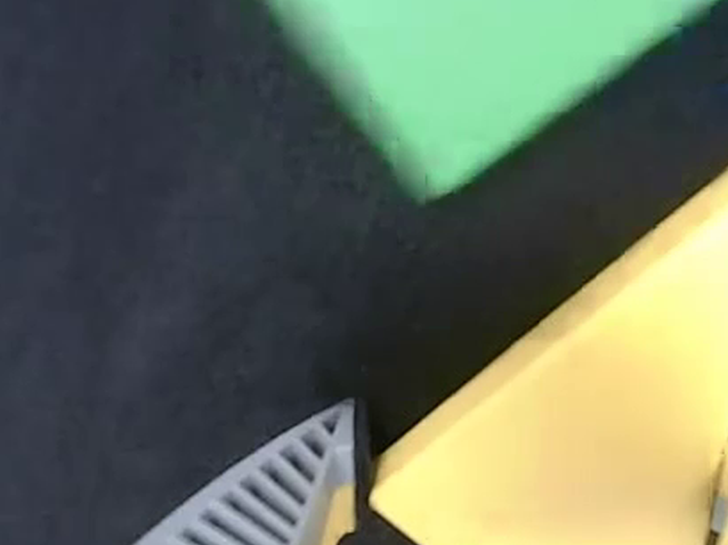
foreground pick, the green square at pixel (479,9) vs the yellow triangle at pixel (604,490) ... The green square
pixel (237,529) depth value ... 0.094 meters
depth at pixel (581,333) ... 0.101 meters
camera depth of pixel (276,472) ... 0.104 meters
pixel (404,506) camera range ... 0.113 meters
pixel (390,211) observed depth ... 0.102 meters
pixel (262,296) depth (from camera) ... 0.108 meters
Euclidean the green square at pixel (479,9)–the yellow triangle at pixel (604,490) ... 0.066 meters
